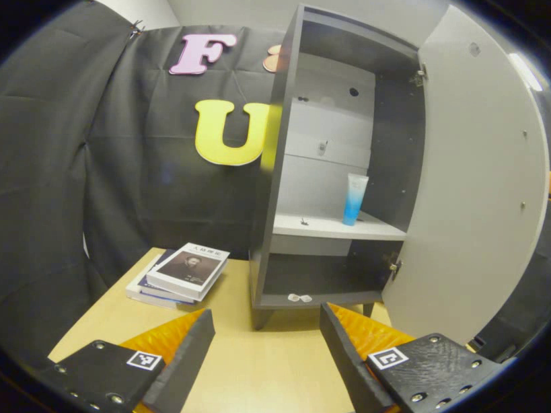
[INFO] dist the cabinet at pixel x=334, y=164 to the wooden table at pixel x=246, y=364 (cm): 73.5
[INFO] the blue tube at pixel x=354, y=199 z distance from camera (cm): 50.3
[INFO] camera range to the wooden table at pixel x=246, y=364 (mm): 373
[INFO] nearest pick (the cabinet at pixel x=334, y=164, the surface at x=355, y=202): surface at x=355, y=202
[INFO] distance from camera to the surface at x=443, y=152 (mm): 376
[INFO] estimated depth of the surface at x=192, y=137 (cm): 81.4
